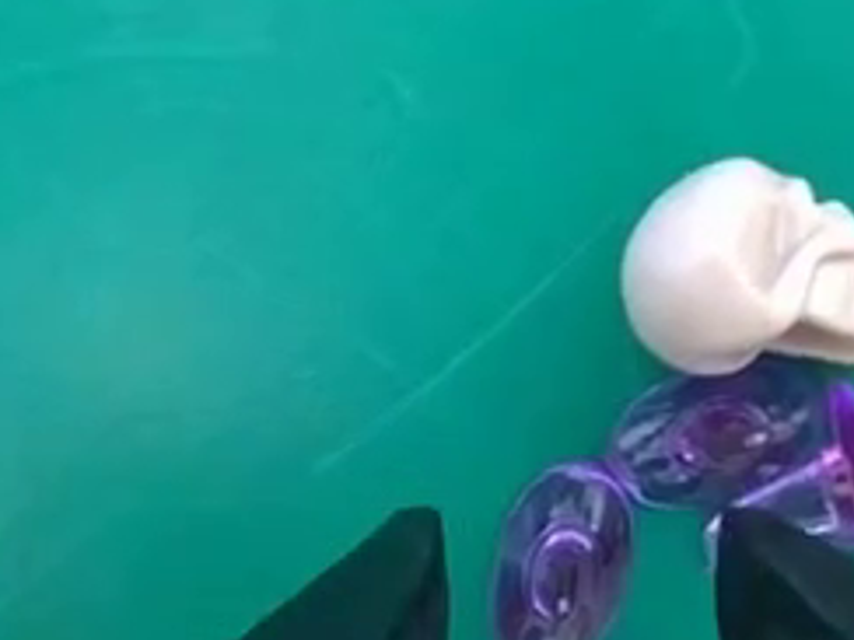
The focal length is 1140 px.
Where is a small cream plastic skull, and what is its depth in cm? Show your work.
Pixel: (757, 267)
Endpoints: (735, 370), (832, 204)
Size in pixels = √((832 - 735)² + (370 - 204)²) = 192 px
True size ≈ 2.0 cm
Distance from the camera = focal length · true size / size in pixels = 1140 · 2.0 / 192 = 11.9 cm
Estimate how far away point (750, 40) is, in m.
0.13
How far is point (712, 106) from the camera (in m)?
0.12
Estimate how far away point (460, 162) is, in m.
0.13
